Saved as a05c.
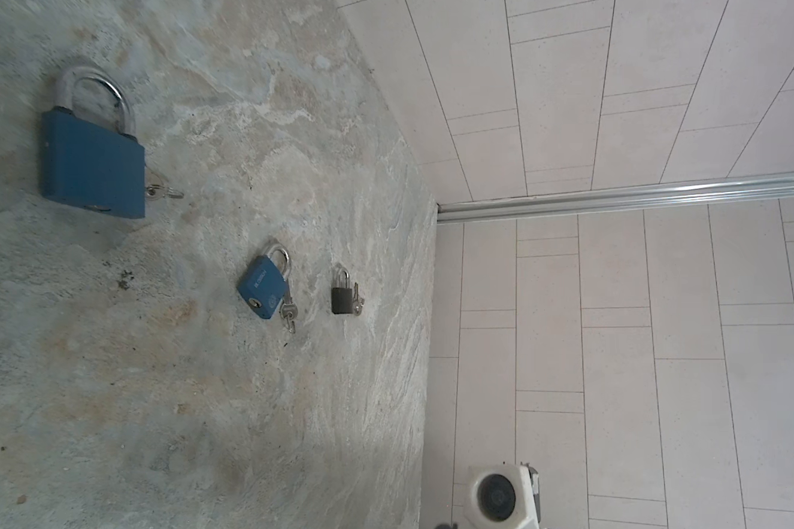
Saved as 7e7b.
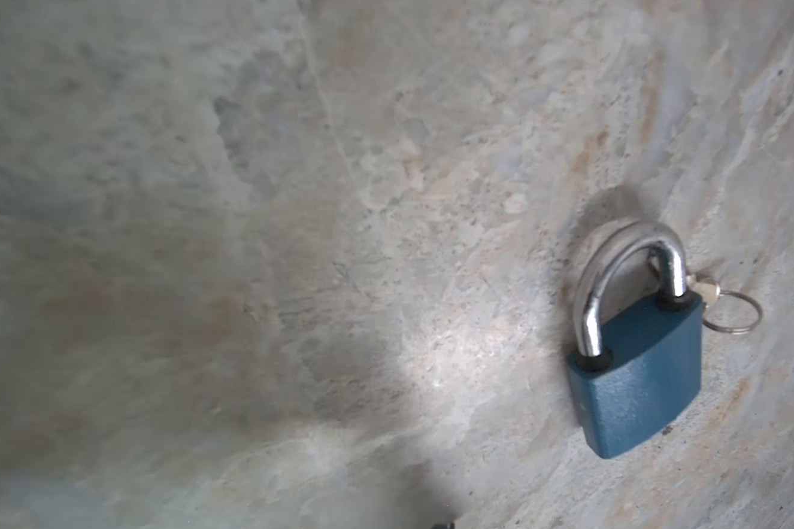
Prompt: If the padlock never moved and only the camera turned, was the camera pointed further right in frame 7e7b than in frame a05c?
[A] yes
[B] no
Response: B

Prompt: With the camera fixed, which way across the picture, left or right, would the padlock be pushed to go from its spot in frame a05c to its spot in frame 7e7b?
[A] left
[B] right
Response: B

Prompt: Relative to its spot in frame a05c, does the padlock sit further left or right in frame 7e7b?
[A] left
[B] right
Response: B

